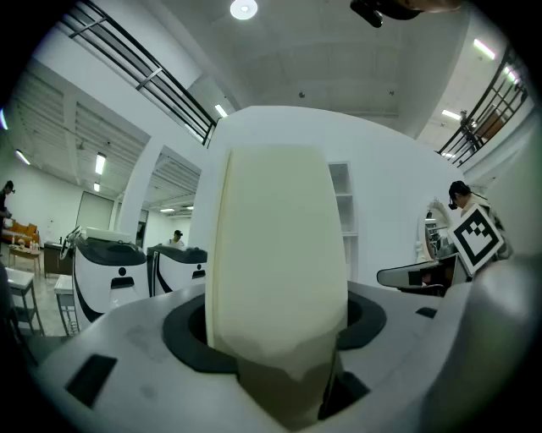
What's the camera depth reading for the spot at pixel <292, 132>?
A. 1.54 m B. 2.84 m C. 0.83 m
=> A
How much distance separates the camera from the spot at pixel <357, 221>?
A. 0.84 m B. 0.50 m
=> A
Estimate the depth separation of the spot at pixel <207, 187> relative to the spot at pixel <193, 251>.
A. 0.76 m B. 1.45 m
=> A
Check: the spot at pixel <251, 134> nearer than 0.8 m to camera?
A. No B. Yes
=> A
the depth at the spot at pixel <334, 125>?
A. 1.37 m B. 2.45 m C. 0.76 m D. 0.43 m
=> A
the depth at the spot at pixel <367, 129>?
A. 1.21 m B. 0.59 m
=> A
